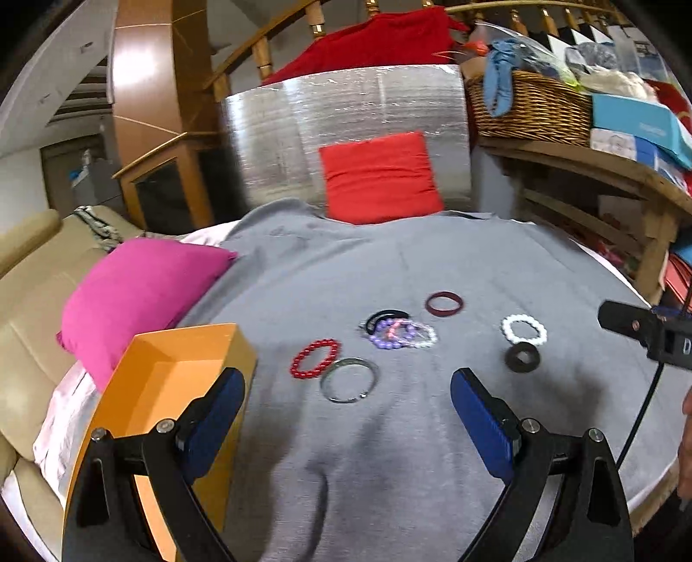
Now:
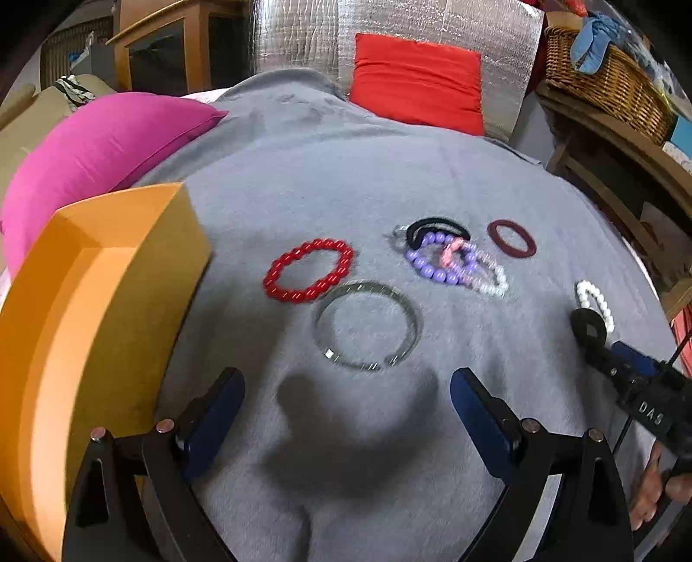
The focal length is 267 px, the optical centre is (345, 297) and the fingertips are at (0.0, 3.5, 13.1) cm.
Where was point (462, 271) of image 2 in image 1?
[403, 339]
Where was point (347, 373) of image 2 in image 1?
[341, 406]
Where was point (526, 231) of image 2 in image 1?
[456, 295]
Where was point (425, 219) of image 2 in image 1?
[377, 313]
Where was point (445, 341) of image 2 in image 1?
[393, 380]
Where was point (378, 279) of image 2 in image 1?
[353, 356]
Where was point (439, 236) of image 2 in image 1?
[388, 321]
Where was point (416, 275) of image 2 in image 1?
[375, 348]
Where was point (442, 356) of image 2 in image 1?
[391, 388]
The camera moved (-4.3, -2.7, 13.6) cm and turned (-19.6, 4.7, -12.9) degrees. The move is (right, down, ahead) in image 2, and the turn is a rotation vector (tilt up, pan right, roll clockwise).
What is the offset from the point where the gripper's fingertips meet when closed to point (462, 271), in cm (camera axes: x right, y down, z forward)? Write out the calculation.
In image 1: (403, 339)
Lens distortion: too large to triangulate
Estimated depth ≈ 18.1 cm
Right of the camera ≈ 8.5 cm
Down from the camera ≈ -1.9 cm
From the fingertips = (right, down, depth) - fingertips = (8.5, -1.9, 18.1) - (0.0, 3.5, 13.1) = (8.5, -5.4, 5.0) cm
Is that point where the fingertips would close? no
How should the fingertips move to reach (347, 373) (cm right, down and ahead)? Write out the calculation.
In image 1: (341, 406)
Lens distortion: too large to triangulate
Estimated depth ≈ 14.0 cm
Right of the camera = (x - centre x) × depth / focal length = (347 - 345) × 14.0 / 267 = 0.1 cm
Down from the camera = (y - centre y) × depth / focal length = (373 - 297) × 14.0 / 267 = 4.0 cm
From the fingertips = (right, down, depth) - fingertips = (0.1, 4.0, 14.0) - (0.0, 3.5, 13.1) = (0.1, 0.5, 0.9) cm
Is that point where the fingertips would close? maybe
